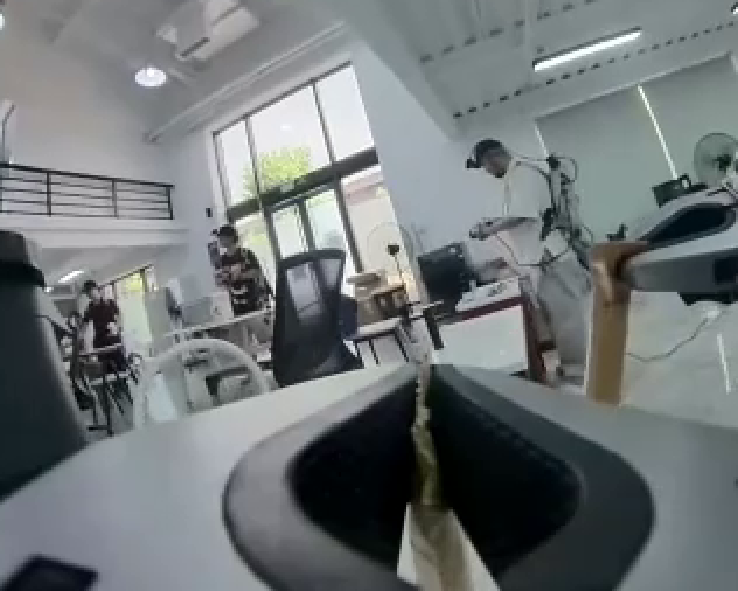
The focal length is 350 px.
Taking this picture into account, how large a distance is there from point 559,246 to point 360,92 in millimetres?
4253

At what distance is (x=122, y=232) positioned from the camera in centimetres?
548.4

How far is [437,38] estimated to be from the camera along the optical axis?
2.374 m

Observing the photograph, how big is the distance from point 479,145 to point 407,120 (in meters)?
3.038

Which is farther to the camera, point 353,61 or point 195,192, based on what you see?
point 195,192

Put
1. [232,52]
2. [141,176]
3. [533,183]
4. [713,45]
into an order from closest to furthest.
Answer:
[533,183] < [713,45] < [232,52] < [141,176]

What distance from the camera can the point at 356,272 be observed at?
18.075 feet

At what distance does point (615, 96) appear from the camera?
362.8 cm

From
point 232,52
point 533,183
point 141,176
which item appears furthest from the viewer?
point 141,176

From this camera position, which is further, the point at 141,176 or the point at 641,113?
the point at 141,176

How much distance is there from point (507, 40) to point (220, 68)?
16.283 feet

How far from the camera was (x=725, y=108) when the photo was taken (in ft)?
9.909

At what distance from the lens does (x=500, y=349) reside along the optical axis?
3.793 feet

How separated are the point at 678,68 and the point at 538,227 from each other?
433.9cm

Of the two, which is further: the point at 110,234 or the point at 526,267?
the point at 110,234

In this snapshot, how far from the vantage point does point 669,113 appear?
3385 mm

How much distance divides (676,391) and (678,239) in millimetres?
2057

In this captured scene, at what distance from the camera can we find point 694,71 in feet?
10.014

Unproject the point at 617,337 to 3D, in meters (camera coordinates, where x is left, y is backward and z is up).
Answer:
(-0.159, -0.201, -0.035)

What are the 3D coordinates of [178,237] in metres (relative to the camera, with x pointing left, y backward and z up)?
(3.705, -6.505, 0.979)

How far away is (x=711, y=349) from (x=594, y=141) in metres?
3.499

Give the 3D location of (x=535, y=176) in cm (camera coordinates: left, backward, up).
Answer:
(-101.2, -188.7, 69.2)

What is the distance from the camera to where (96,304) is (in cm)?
437.1
